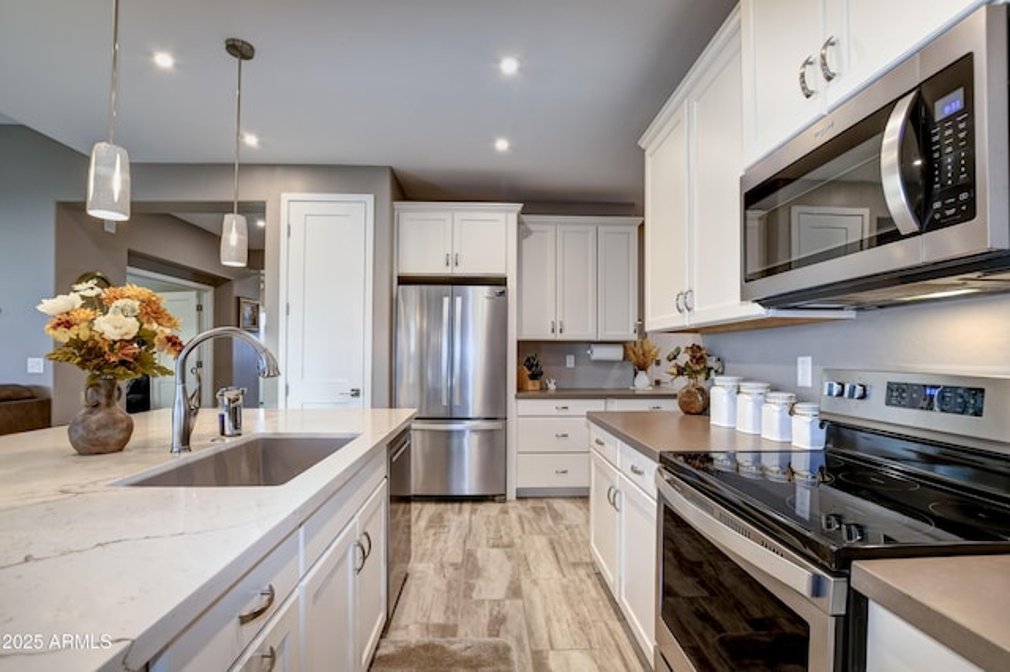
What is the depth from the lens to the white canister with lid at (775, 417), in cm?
165.5
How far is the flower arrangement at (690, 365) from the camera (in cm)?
231.8
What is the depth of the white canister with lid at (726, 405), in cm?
195.6
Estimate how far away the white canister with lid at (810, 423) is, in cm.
153.1
